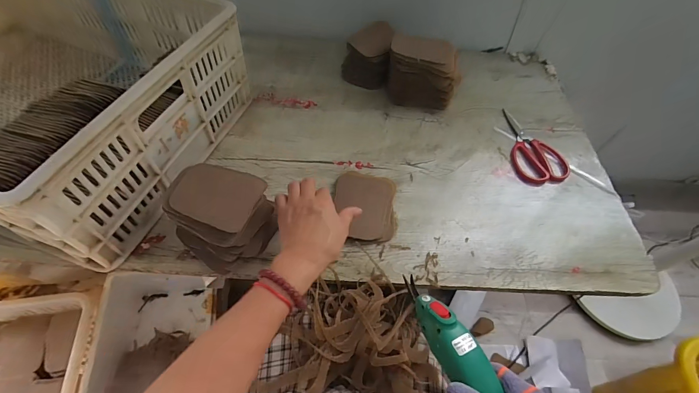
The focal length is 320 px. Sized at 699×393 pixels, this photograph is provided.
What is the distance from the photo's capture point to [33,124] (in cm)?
47.9

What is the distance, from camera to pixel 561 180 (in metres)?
0.605

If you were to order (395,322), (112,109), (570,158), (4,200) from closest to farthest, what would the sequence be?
(4,200) < (112,109) < (395,322) < (570,158)

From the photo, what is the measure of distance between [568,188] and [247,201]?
56.6cm

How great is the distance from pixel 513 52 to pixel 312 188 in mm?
726

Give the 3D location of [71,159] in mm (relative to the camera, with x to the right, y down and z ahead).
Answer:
(-295, -39, 344)

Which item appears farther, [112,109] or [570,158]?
[570,158]

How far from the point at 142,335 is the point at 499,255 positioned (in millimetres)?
952

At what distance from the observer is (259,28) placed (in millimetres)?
810

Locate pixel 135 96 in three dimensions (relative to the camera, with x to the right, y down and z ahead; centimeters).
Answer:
(-26.1, -12.2, 39.4)

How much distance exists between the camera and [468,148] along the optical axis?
2.100 feet

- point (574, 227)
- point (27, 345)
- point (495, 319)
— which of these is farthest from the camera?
point (495, 319)

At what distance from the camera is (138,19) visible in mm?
615

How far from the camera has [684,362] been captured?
58.9 centimetres

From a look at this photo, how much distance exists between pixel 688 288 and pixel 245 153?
5.218 feet

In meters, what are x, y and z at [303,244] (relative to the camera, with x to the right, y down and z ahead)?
(-0.054, 0.056, 0.377)

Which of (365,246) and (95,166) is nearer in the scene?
(95,166)

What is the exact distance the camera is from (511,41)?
82.6cm

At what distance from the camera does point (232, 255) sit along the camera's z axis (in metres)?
0.433

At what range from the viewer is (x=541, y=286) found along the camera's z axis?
0.487 meters

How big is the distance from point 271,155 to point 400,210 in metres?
0.255

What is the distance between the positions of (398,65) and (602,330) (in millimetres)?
1057

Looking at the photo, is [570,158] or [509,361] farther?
[509,361]
